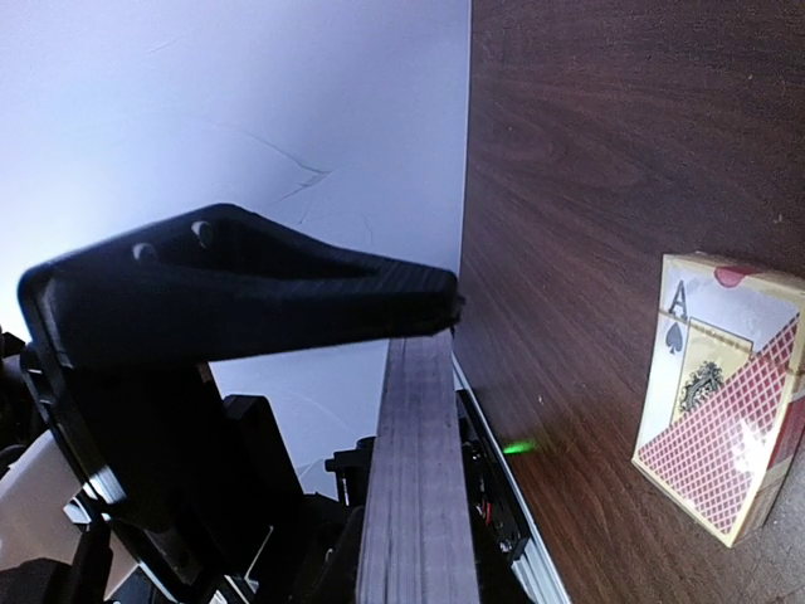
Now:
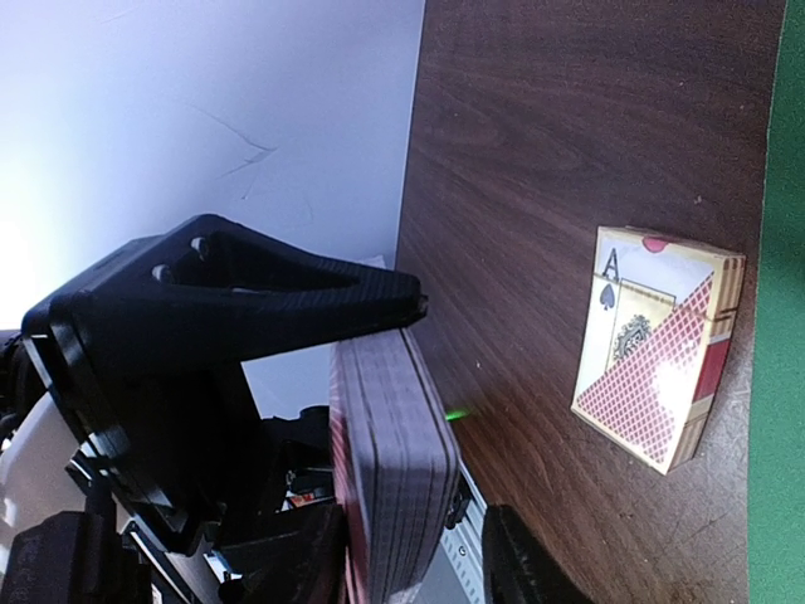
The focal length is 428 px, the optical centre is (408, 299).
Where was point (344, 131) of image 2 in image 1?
[398, 150]
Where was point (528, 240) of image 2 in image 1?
[590, 266]
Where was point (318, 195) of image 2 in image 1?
[377, 217]
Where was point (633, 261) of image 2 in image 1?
[703, 296]
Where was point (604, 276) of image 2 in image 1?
[670, 313]
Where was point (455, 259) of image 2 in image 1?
[516, 285]
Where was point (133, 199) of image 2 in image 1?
hidden
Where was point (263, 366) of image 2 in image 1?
[326, 391]
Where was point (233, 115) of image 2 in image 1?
[283, 138]
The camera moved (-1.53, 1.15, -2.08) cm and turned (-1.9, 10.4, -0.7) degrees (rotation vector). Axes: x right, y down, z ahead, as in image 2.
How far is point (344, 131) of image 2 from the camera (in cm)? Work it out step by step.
Match in image 1: (398, 150)
Lens distortion: too large to triangulate
Depth: about 43.9 cm
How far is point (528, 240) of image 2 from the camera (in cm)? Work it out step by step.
Match in image 1: (590, 266)
Lens distortion: too large to triangulate
Depth: about 25.6 cm
